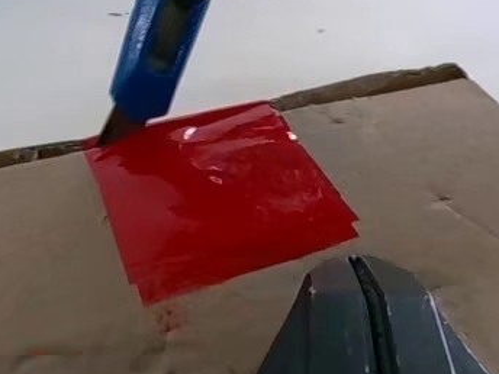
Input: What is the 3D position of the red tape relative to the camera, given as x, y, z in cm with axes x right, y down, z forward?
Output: [-2.1, -0.9, 12.1]
